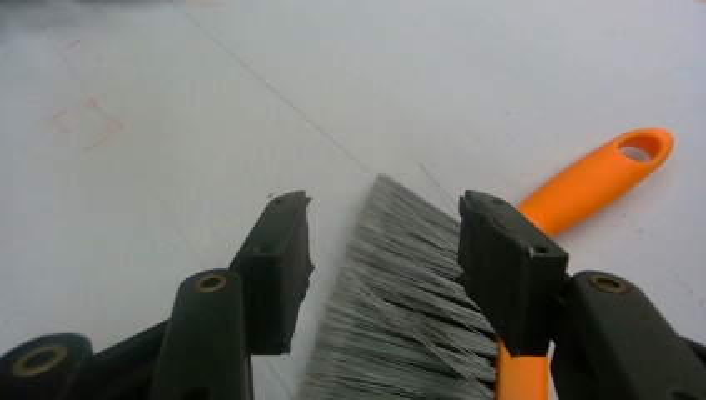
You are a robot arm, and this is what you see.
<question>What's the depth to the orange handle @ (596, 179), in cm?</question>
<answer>17.2 centimeters.</answer>
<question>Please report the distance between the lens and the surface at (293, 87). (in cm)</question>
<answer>23.1 centimeters.</answer>
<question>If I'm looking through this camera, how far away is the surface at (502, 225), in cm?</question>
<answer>8.0 centimeters.</answer>
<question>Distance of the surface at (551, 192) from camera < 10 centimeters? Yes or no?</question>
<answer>No.</answer>
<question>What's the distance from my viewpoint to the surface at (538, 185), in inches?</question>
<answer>7.3 inches.</answer>
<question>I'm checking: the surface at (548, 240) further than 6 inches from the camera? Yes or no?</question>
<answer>No.</answer>
